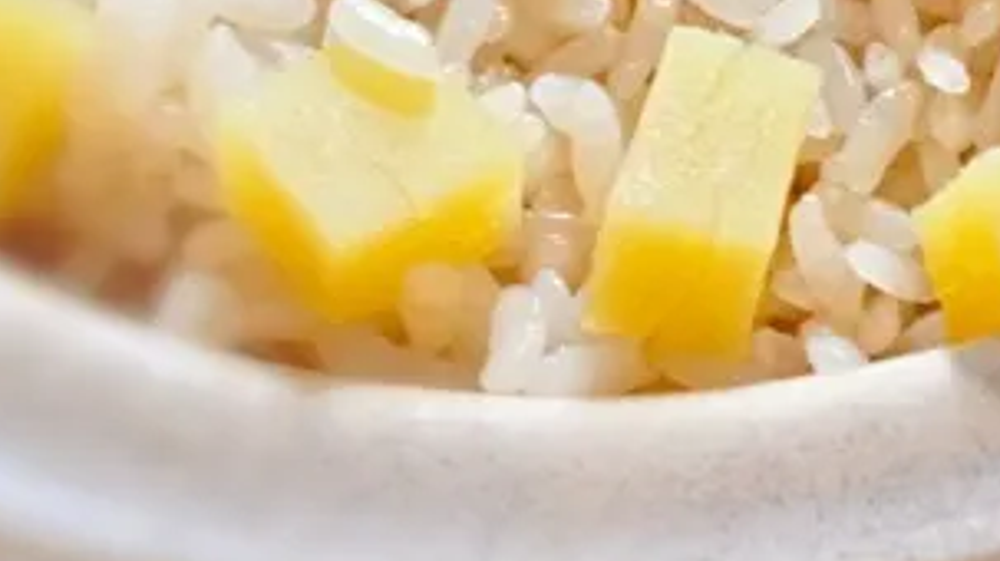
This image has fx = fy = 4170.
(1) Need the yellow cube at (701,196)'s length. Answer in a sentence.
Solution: The length of the yellow cube at (701,196) is about 1.9 centimeters.
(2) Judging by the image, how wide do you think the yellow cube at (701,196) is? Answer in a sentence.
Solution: Width-wise, the yellow cube at (701,196) comes in at 1.0 centimeters.
